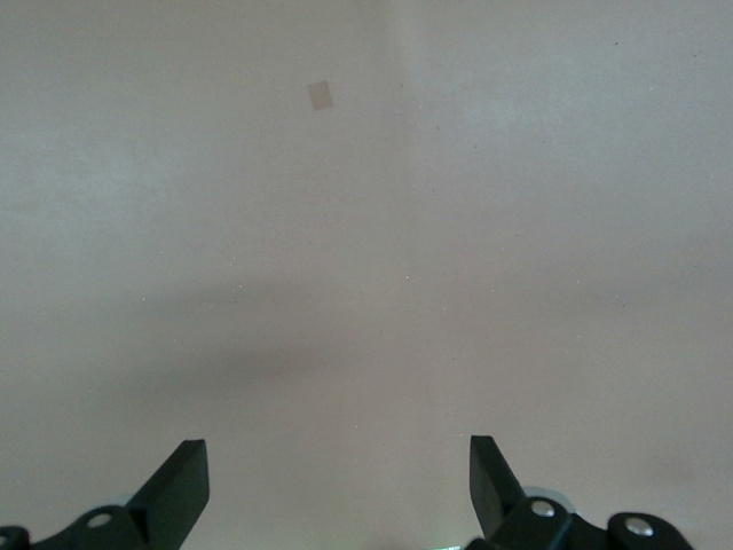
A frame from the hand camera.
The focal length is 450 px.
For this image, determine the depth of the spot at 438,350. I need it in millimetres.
585 mm
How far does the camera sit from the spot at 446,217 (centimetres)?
54.8 cm
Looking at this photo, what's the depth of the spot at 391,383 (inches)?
23.5 in
